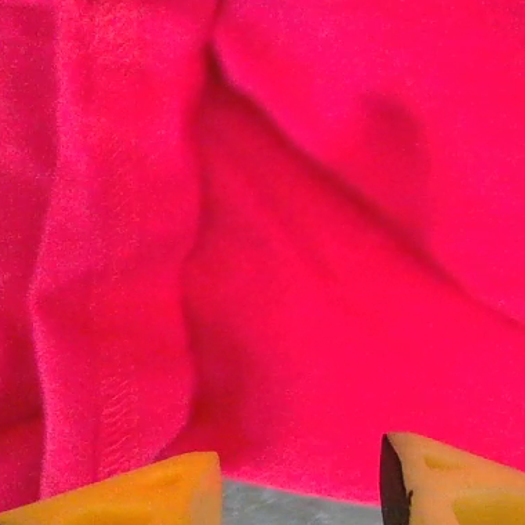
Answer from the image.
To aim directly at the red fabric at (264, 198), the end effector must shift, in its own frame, up.
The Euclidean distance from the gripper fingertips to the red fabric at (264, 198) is 2.6 inches.
